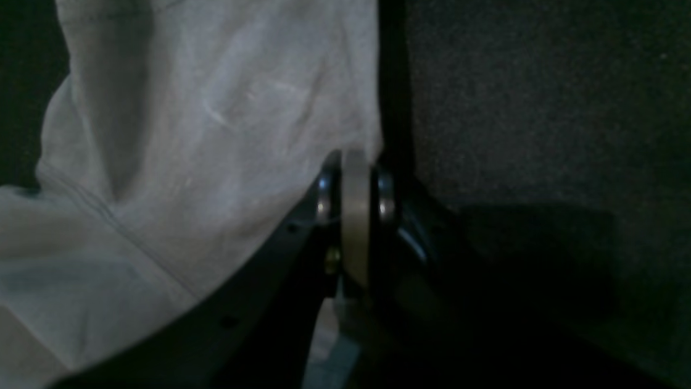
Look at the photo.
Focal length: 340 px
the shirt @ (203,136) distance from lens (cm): 13.8
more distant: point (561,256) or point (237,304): point (561,256)
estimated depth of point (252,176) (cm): 13.3
